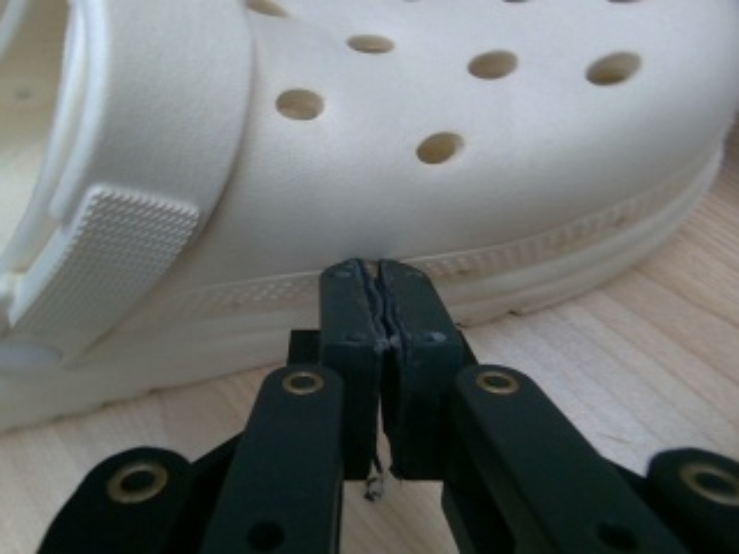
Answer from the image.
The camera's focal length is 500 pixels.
The range from the camera to the spot at (324,354) is 8 centimetres.
The camera is separated from the spot at (499,444) by 6 centimetres.
Measured in 3D, the distance from the spot at (613,153) to the spot at (490,63) is 3 centimetres.
Looking through the camera, the spot at (490,63) is about 10 centimetres away.
Comparing how far the spot at (296,86) and the spot at (534,363) are from the camera, the farther is the spot at (534,363).
The picture puts the spot at (613,153) at a depth of 11 centimetres.
Measured from the camera, the spot at (398,169) is 9 centimetres away.
distance from the spot at (324,354) to the spot at (534,363) is roughly 8 centimetres
